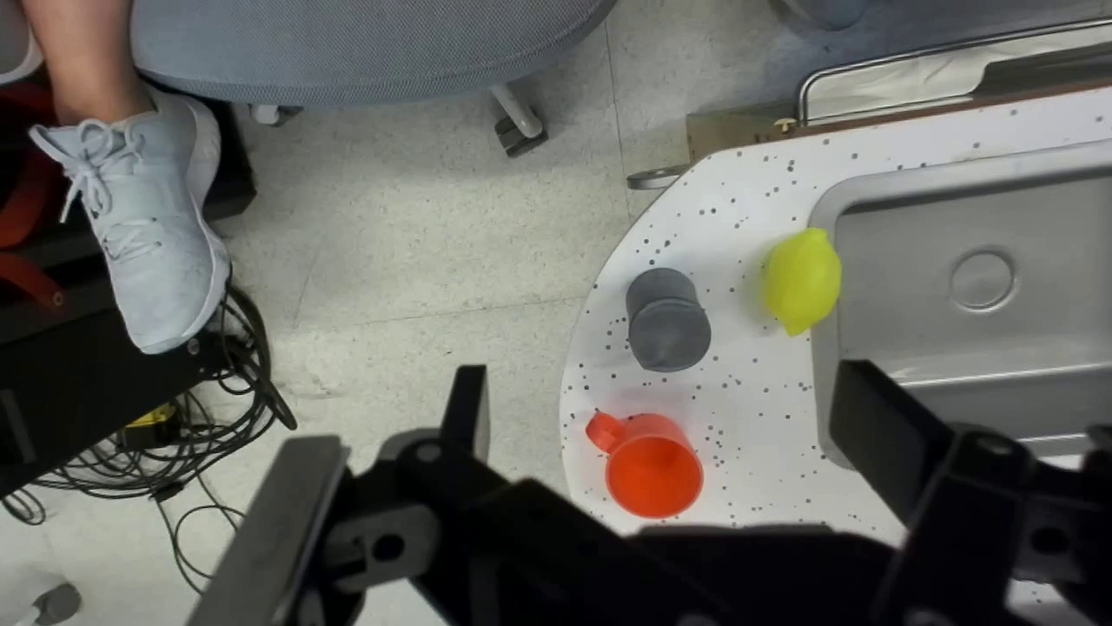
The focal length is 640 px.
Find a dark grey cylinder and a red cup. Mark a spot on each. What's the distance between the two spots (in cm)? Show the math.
Dark grey cylinder: at (670, 324), depth ≈ 33.1 cm
Red cup: at (654, 468), depth ≈ 39.5 cm
Difference across the image ≈ 9.0 cm
Depth difference = 39.5 - 33.1 = 6.4 cm
Straight-line distance = sqrt(difference across the image^2 + depth difference^2) = sqrt(9.0^2 + 6.4^2) = 11.0 cm
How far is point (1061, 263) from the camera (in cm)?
41.7
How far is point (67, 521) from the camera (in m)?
1.26
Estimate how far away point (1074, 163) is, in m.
0.34
